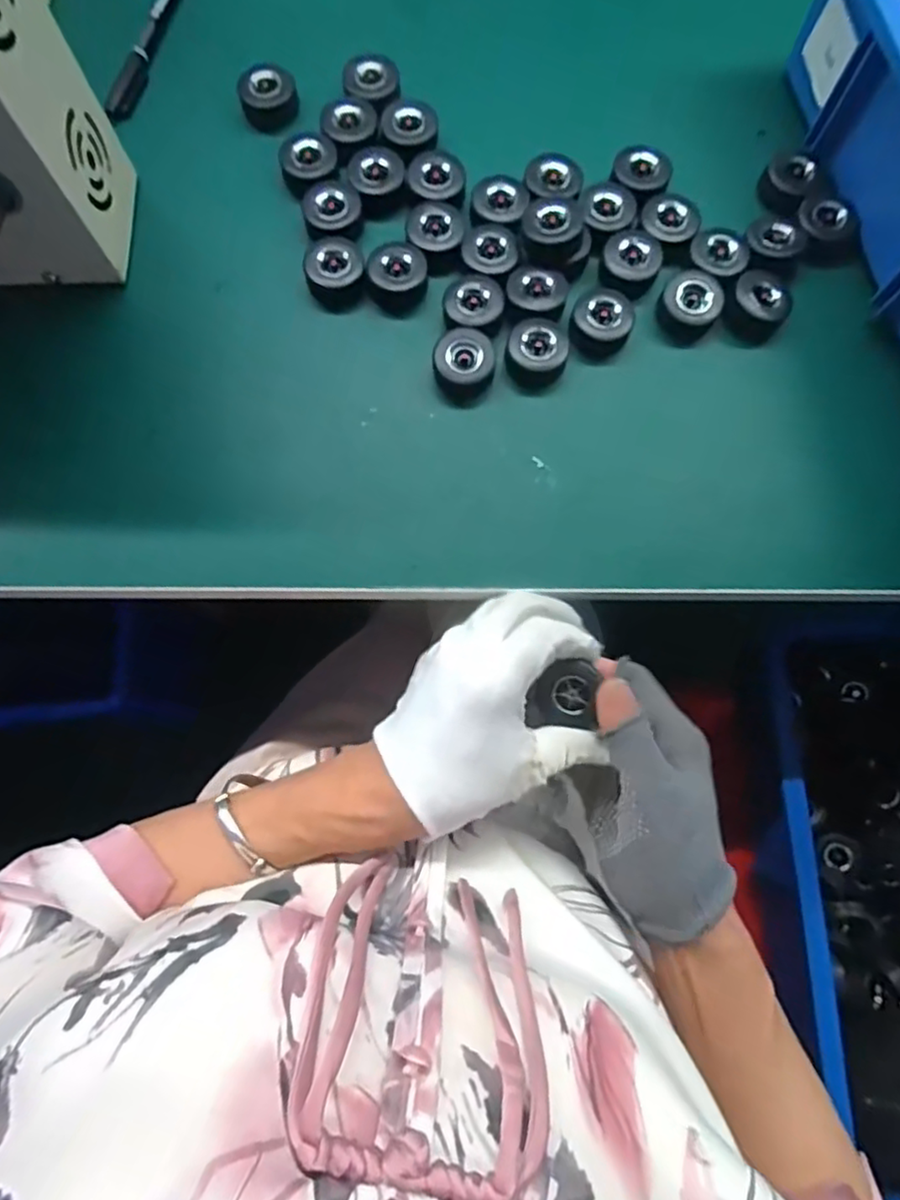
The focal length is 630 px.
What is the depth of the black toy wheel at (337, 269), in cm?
40.3
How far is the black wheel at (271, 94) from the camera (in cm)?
43.0
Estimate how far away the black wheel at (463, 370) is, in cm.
38.7
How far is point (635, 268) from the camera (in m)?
0.40
